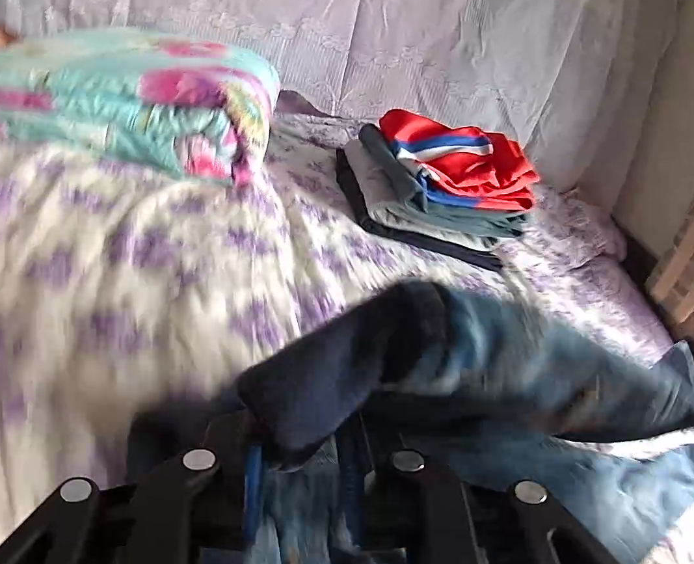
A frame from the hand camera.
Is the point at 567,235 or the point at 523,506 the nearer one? That's the point at 523,506.
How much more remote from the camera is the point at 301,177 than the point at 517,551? Approximately 51.8 cm.
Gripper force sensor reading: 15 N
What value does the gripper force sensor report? The gripper force sensor reports 15 N.
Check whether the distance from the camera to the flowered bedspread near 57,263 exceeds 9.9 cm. Yes
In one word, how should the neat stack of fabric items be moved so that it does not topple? Slowly
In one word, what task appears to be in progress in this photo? Folding
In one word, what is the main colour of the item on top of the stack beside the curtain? Red
